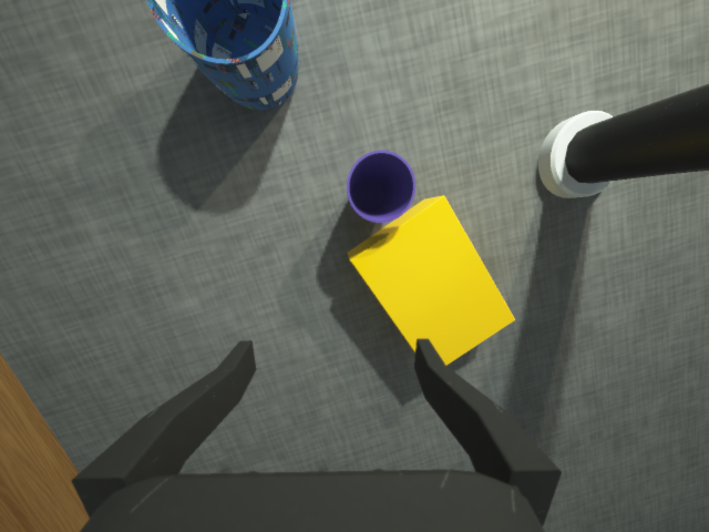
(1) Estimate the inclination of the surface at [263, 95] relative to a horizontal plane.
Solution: 87°
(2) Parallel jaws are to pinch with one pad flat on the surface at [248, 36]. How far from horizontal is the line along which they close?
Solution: 90°
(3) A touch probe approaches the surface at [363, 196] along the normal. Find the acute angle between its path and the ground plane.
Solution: 89°
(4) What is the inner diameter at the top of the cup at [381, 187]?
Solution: 5.5 cm
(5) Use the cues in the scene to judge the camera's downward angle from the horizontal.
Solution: 78°
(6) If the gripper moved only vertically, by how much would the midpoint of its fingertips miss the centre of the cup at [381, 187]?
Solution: 11.2 cm
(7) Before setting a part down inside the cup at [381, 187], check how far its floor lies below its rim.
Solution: 7.2 cm
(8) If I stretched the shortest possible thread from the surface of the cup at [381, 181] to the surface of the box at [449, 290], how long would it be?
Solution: 1.2 cm
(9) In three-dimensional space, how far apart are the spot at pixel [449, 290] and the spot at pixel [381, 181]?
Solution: 13.6 cm
